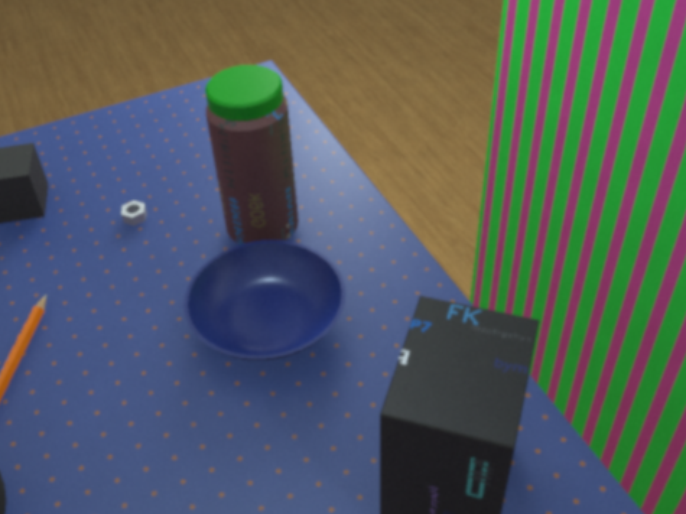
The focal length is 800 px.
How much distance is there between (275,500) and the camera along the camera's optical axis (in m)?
0.50

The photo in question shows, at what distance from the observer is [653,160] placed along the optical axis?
0.84m

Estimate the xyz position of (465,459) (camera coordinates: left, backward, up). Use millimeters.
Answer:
(-60, -401, -100)

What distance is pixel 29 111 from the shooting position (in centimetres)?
240.0

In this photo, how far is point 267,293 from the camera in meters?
0.62

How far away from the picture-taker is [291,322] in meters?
0.60

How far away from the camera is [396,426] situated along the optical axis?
0.40 meters

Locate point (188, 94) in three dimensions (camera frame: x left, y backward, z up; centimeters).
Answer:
(16.2, -83.4, 17.0)

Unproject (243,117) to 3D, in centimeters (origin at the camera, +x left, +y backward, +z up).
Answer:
(7.1, -56.7, 9.9)

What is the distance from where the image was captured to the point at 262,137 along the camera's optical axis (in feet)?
1.90

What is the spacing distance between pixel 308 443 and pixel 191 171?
317 mm

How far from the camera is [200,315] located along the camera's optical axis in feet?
1.93

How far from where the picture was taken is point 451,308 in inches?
17.55
